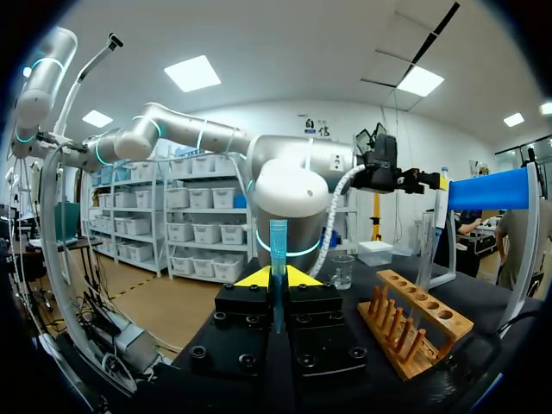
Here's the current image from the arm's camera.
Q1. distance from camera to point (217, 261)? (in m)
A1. Around 1.991 meters

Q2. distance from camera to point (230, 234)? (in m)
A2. Around 1.994 meters

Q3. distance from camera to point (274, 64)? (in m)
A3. Around 1.700 meters

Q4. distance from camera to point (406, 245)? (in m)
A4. Around 2.286 meters

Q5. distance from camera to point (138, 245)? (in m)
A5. Around 2.196 meters

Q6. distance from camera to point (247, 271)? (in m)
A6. Around 0.586 meters

